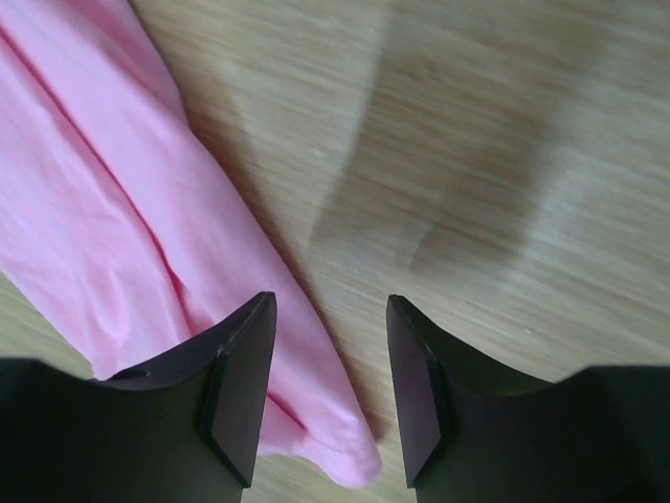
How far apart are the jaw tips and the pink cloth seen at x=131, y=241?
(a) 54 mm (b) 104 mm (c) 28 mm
b
